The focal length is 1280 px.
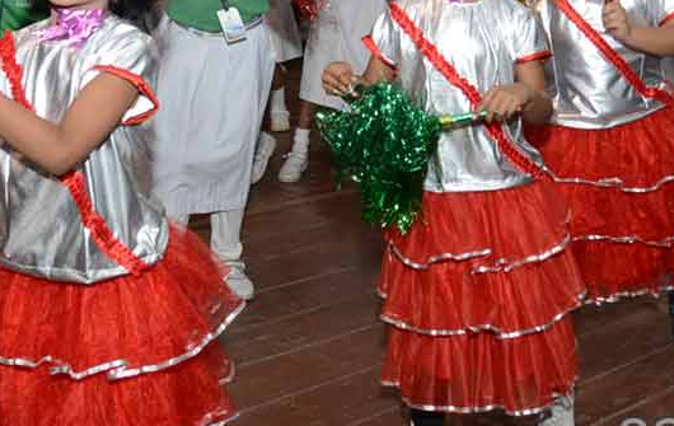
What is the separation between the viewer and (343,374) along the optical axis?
3.92 metres

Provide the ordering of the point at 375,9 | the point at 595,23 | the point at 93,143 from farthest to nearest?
1. the point at 375,9
2. the point at 595,23
3. the point at 93,143

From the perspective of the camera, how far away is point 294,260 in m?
5.05

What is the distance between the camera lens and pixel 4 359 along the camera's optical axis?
2.49m

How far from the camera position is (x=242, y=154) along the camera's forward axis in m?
4.66

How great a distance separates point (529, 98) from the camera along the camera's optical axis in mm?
2904

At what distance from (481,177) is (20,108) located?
3.69 feet

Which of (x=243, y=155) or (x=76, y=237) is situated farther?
(x=243, y=155)

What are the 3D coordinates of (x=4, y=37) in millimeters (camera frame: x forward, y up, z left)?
(2563, 346, 653)

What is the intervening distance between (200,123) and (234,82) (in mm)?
197

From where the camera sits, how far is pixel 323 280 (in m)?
4.81

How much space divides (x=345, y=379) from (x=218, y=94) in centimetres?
125

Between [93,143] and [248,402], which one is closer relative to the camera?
[93,143]

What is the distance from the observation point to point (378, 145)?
2756mm

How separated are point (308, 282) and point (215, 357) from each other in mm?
2039

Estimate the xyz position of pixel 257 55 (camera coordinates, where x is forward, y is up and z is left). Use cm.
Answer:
(461, 57, 28)

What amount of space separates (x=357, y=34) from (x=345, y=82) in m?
3.71

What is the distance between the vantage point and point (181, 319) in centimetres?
256

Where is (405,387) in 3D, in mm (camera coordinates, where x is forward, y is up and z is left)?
(3096, -420, -165)

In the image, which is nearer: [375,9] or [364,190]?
[364,190]

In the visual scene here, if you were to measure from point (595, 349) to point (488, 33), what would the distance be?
57.4 inches

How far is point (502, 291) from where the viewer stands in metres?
3.00

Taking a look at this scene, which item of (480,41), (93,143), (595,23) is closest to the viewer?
(93,143)
